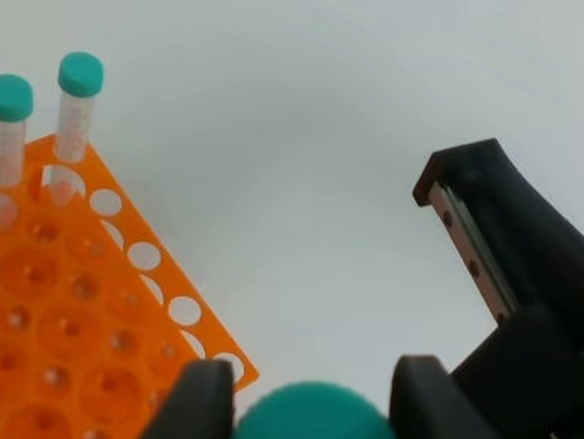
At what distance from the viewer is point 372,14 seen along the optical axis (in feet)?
2.131

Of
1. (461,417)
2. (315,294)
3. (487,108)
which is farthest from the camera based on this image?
(487,108)

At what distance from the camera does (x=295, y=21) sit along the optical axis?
62.2cm

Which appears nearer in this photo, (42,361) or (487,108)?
(42,361)

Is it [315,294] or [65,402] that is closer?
[65,402]

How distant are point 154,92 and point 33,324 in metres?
0.187

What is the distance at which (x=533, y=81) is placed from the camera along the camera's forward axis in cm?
65.5

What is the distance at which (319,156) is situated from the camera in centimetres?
56.0

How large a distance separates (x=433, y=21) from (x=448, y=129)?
104 mm

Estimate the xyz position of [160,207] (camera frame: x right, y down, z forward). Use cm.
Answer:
(-7.3, -0.7, 50.3)

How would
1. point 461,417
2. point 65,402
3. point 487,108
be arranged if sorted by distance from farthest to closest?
point 487,108
point 65,402
point 461,417

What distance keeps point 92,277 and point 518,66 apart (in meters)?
0.367

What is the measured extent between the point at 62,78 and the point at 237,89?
18.6cm

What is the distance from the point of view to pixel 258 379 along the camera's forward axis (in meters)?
0.462

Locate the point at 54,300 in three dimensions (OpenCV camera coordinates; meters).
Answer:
(-0.112, 0.038, 0.432)

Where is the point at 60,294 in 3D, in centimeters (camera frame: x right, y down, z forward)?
(-11.0, 3.6, 43.4)

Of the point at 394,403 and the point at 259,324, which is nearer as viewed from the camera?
the point at 394,403

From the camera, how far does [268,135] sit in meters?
0.560

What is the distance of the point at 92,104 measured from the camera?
0.419m

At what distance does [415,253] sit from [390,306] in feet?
0.139

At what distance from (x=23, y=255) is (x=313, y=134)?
20.7 centimetres

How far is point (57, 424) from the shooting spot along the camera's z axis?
1.316 feet

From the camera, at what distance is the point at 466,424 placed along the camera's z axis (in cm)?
10.1
